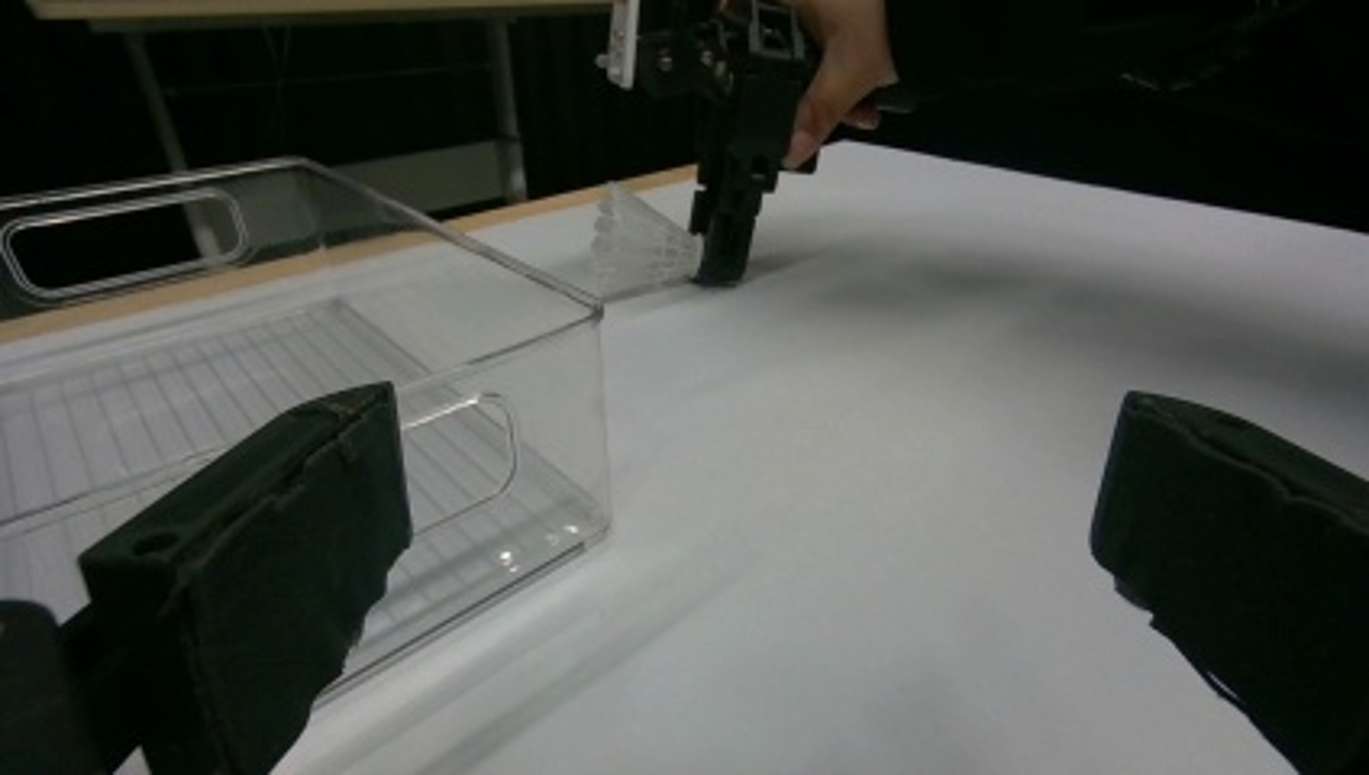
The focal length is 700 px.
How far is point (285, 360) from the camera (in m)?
0.329
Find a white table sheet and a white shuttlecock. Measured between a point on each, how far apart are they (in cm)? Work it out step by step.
White table sheet: pixel (837, 608), depth ~ 20.3 cm
White shuttlecock: pixel (647, 250), depth ~ 38.0 cm
Difference across the image ~ 15.3 cm
Depth difference = 38.0 - 20.3 = 17.7 cm
Straight-line distance = sqrt(difference across the image**2 + depth difference**2) = sqrt(15.3**2 + 17.7**2) = 23.4 cm
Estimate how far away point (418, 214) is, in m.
0.261
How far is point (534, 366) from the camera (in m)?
0.179
